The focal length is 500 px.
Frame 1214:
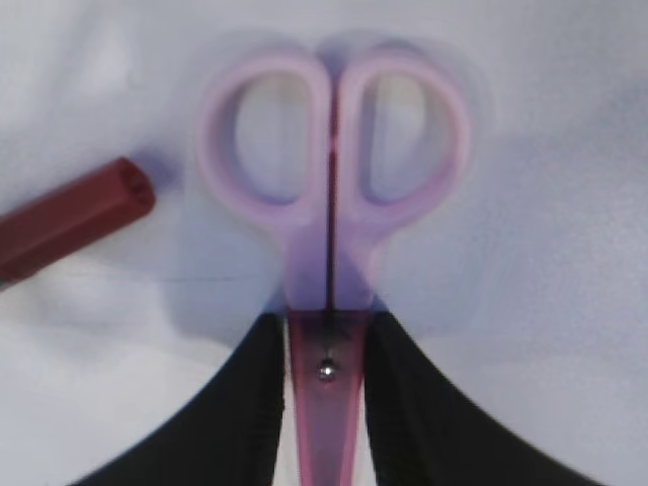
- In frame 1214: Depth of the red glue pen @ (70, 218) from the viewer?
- Looks like 9.5 centimeters.
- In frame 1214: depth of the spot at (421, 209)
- The camera is 10.2 centimeters from the spot at (421, 209).
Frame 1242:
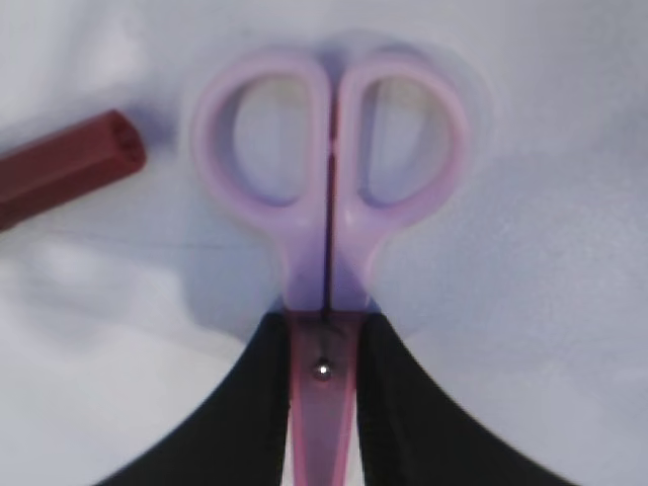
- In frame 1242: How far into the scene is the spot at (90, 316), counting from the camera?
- The spot at (90, 316) sits about 11.6 centimeters away.
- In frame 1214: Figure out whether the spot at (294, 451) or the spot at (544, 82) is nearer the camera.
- The spot at (544, 82), by the look of it.
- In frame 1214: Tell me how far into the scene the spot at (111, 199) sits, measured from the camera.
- 9.4 centimeters.
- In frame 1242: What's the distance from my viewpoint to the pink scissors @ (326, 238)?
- Close to 10.5 centimeters.
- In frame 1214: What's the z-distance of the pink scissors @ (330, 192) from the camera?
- Around 10.2 centimeters.
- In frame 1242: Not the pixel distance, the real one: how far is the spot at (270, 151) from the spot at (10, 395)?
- Looks like 9.4 centimeters.
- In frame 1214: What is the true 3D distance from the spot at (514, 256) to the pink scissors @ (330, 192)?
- About 4.4 centimeters apart.
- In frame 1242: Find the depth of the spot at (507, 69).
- Somewhere near 9.3 centimeters.
